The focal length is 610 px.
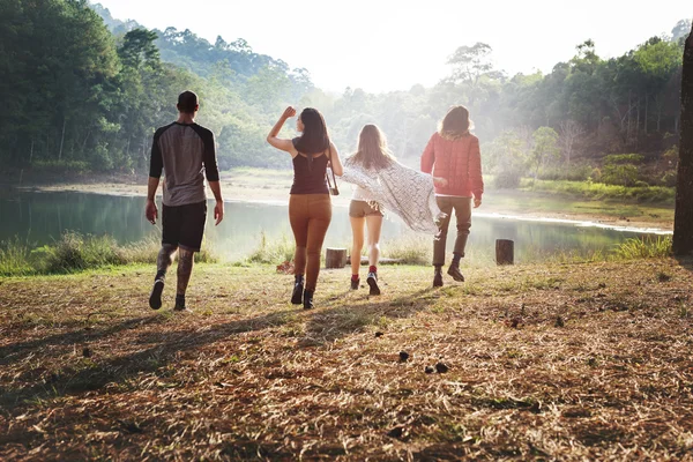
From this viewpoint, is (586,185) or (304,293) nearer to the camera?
(304,293)

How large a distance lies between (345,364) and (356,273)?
143 inches

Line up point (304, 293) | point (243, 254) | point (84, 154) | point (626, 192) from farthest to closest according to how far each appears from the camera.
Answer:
point (84, 154)
point (626, 192)
point (243, 254)
point (304, 293)

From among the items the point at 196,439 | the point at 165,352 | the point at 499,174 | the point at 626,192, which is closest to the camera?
the point at 196,439

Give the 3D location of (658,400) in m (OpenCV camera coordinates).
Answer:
(1.44, 0.78, 2.81)

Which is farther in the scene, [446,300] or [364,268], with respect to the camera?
[364,268]

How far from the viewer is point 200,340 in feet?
13.6

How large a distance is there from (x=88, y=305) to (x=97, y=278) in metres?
3.45

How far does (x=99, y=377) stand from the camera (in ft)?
10.9

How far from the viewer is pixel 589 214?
33.8 meters

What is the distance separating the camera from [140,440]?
97.0 inches

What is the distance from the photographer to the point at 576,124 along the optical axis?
207 feet

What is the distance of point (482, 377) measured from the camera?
315 centimetres

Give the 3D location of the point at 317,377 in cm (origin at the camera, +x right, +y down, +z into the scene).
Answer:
(-15, 77, 321)

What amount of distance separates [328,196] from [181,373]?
8.39 ft

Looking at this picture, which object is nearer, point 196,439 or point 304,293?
point 196,439

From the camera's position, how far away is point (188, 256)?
541 centimetres

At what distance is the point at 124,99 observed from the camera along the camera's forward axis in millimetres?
59875

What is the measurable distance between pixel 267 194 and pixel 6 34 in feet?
85.1

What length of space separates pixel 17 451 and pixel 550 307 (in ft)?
13.8

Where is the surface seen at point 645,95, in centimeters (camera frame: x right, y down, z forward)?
(2912, -1323, 5953)

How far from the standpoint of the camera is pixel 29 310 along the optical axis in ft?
19.1

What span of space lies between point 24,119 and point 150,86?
15.0m
